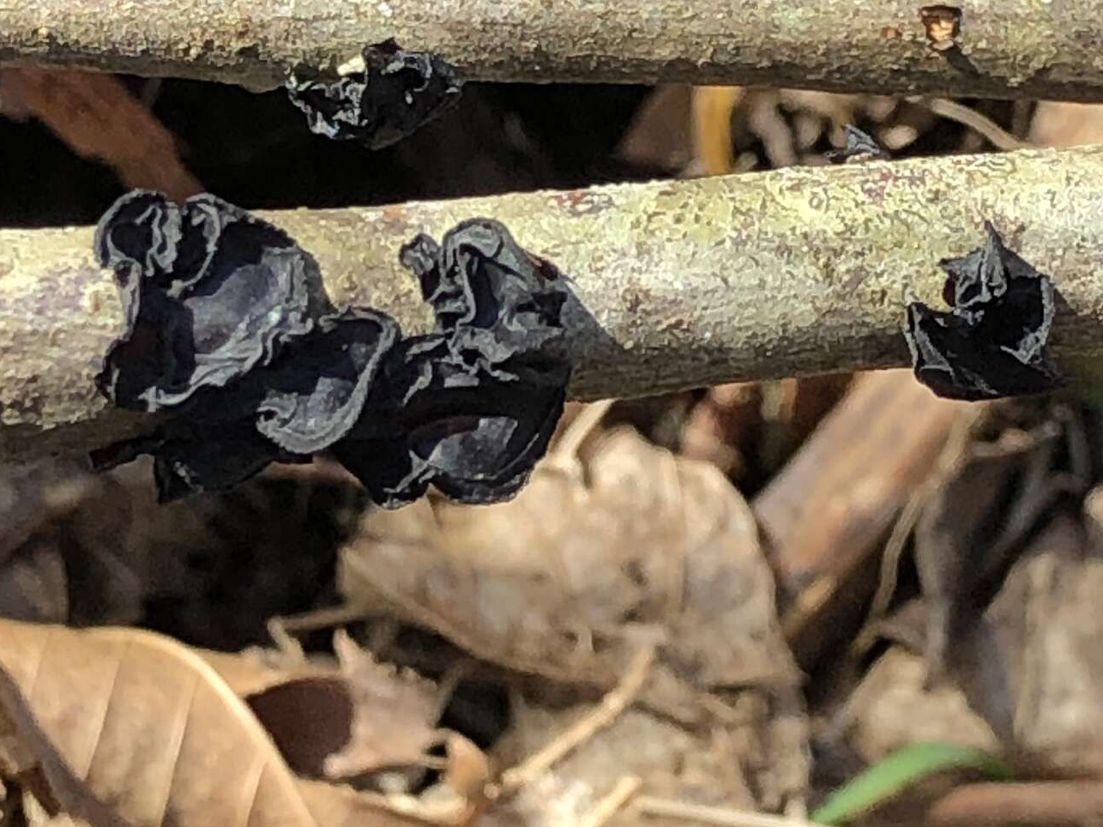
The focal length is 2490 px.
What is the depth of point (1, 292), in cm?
21.9
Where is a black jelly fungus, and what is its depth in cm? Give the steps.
Position in the image: (985, 328)
Opposite edges: (961, 398), (1010, 249)
Apparent size = √((1010 − 961)² + (398 − 249)²) = 157 px
Real size ≈ 1.4 cm
Depth = focal length × real size / apparent size = 2490 × 1.4 / 157 = 22.2 cm
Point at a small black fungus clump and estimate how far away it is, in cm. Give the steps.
Position in the image: (328, 361)
Opposite edges: (125, 322), (564, 393)
Apparent size = √((564 − 125)² + (393 − 322)²) = 445 px
Real size ≈ 3.9 cm
Depth = focal length × real size / apparent size = 2490 × 3.9 / 445 = 21.8 cm
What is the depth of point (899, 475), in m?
0.335
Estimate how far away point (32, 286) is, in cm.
21.9
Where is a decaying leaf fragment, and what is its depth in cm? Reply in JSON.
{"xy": [588, 632], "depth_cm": 33.3}
